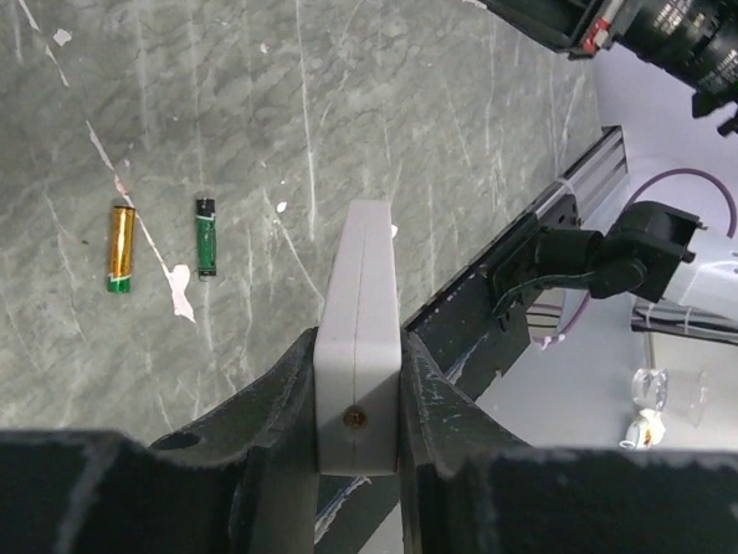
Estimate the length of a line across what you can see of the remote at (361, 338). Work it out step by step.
Real size ≈ 1.8 cm
Endpoints: (317, 338), (399, 338)
Apparent size = 399 − 317 = 82 px
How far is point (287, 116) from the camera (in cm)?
33.7
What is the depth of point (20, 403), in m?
0.242
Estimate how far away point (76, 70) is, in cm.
24.8
